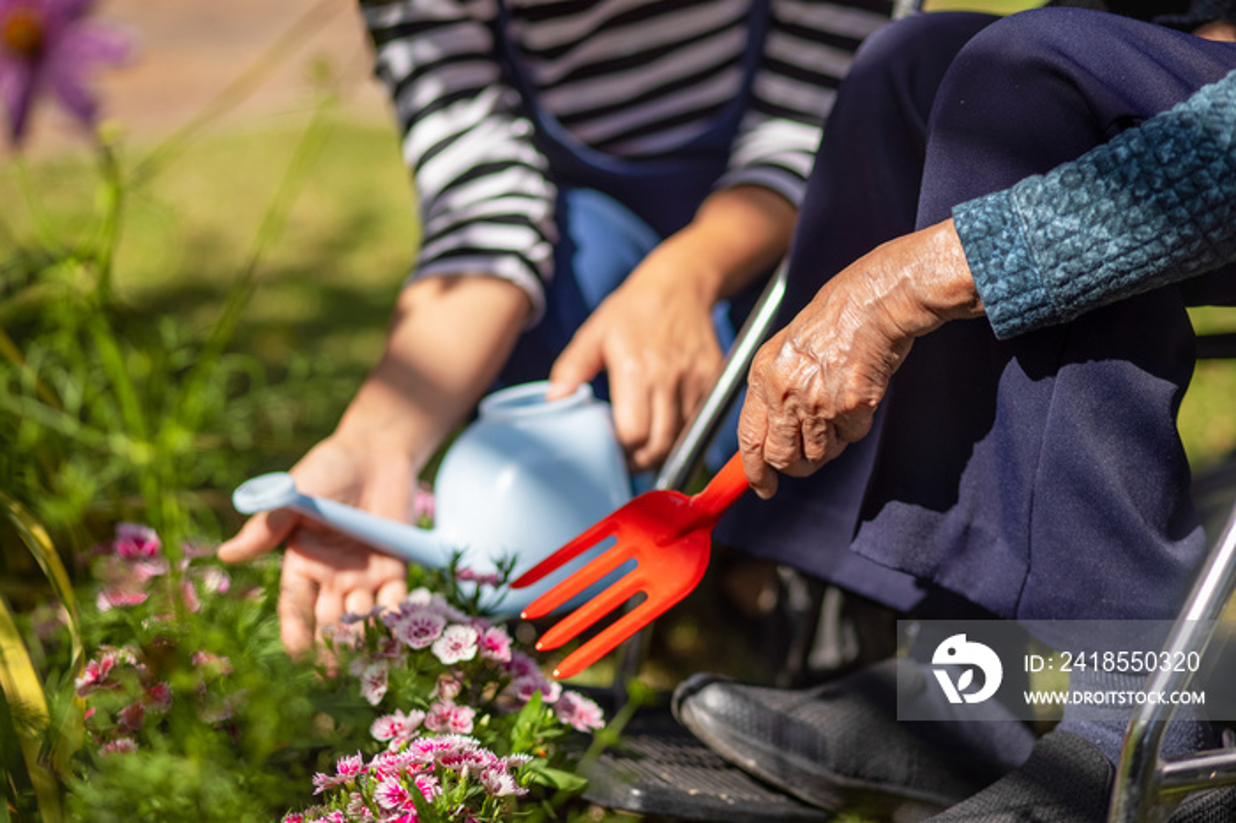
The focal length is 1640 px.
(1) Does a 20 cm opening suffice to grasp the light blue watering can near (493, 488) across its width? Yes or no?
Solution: Yes
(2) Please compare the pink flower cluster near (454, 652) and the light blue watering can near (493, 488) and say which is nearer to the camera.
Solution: It looks like the pink flower cluster is nearer.
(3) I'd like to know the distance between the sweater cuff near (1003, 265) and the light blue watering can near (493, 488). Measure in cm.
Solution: Roughly 40.4 cm in a straight line.
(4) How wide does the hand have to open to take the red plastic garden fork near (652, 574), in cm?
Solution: My estimate is 6.7 cm.
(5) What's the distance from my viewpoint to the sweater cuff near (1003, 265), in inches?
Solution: It's roughly 33.5 in from the lens.
